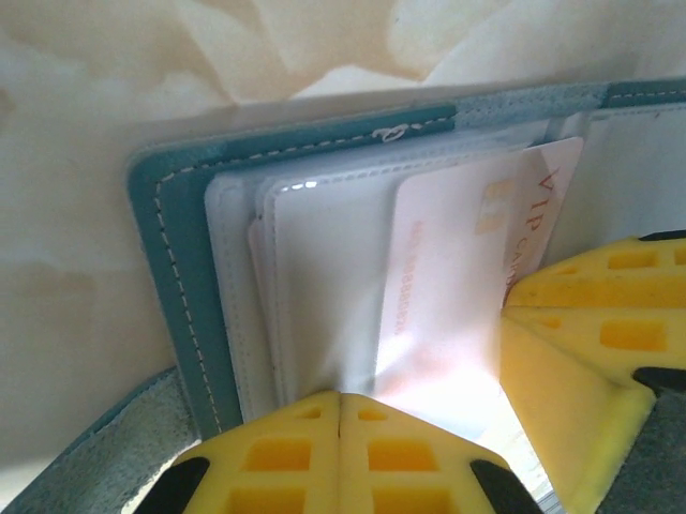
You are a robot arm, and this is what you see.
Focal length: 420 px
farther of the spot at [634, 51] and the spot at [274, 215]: the spot at [634, 51]
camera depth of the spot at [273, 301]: 71 millimeters
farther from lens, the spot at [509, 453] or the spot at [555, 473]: the spot at [509, 453]
